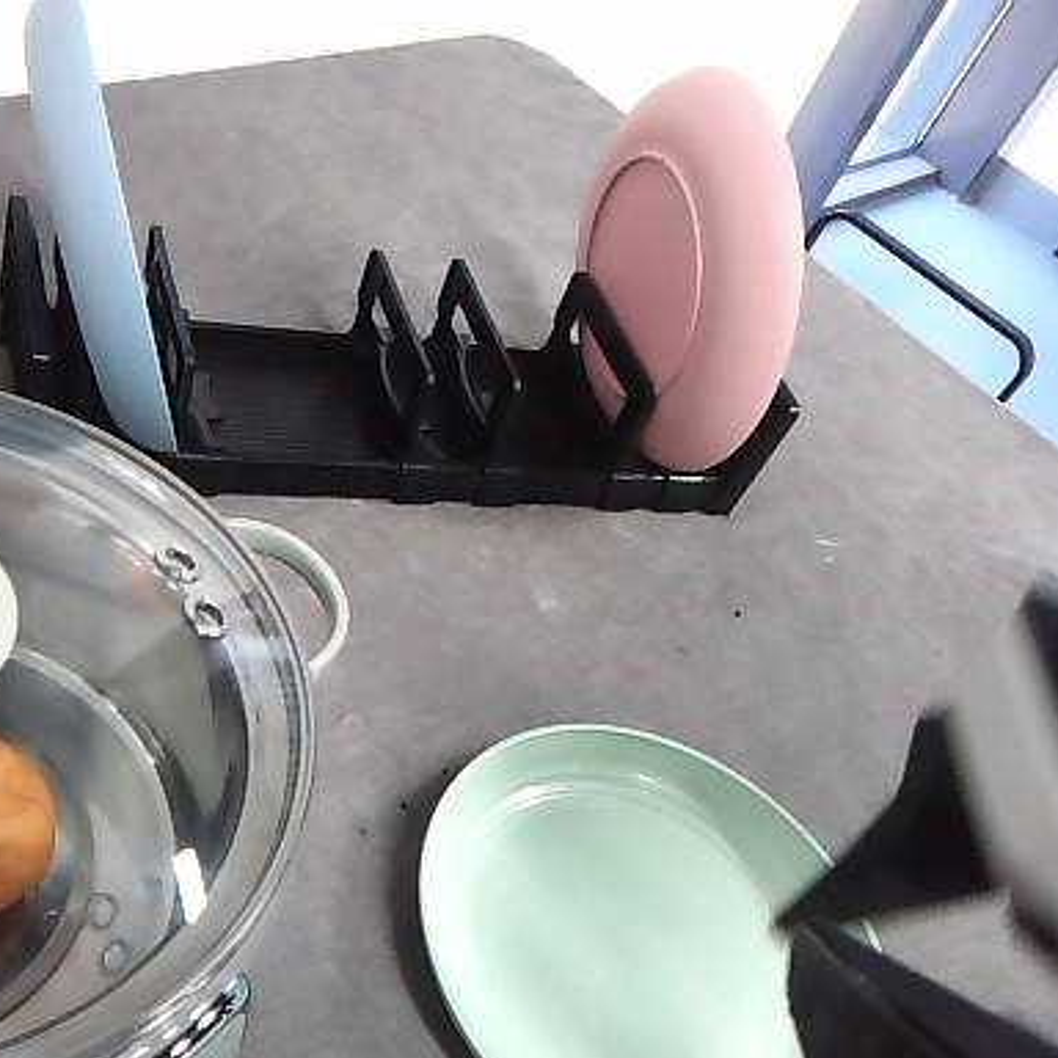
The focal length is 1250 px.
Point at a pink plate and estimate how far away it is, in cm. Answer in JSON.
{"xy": [690, 241], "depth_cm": 60.5}
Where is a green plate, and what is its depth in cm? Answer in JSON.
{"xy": [604, 869], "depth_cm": 54.1}
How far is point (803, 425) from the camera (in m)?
0.82
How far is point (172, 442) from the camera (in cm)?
57.0
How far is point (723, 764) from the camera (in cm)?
60.4
